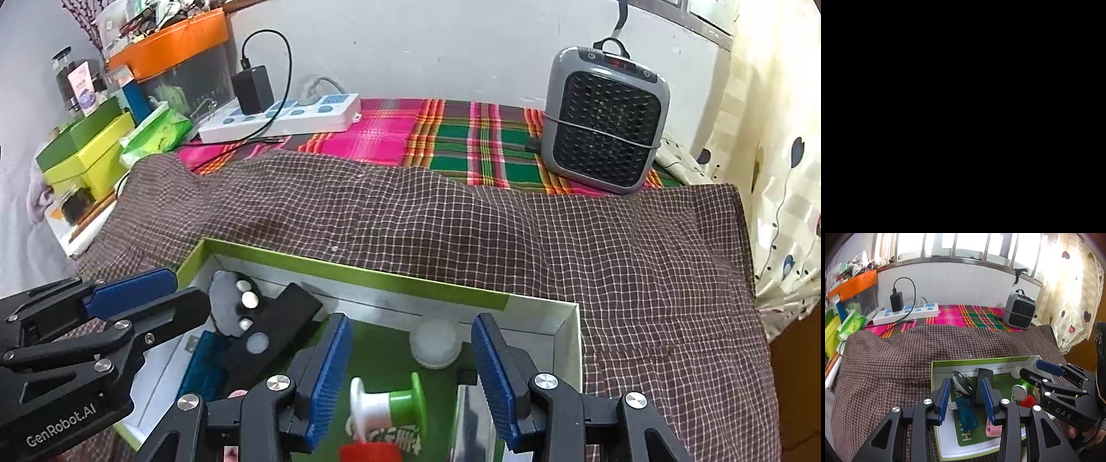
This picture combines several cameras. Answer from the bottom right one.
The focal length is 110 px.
Q1. From the camera, how far is the surface at x=904, y=357? A rough figure will do. Answer in a sentence.
A1. The distance between the lens and the surface at x=904, y=357 is 20 cm.

Q2. Tell me how far into the scene the pink clip at x=993, y=429 sits, measured from the camera. A rough figure will do. Answer in a sentence.
A2. The distance from the camera to the pink clip at x=993, y=429 is 12 cm.

Q3. What's the straight distance from the shallow green-rimmed cardboard box at x=982, y=360 over to the translucent blue USB stick at x=964, y=414? A rough figure will do. Answer in a sentence.
A3. As the crow flies, the shallow green-rimmed cardboard box at x=982, y=360 to the translucent blue USB stick at x=964, y=414 is 10 cm.

Q4. the depth at the surface at x=903, y=358? A rough figure will do. Answer in a sentence.
A4. The photo places the surface at x=903, y=358 at a depth of 19 cm.

Q5. I'd like the distance from the camera to the white power strip at x=922, y=313. A rough figure will do. Answer in a sentence.
A5. Relative to the camera, the white power strip at x=922, y=313 sits at a depth of 33 cm.

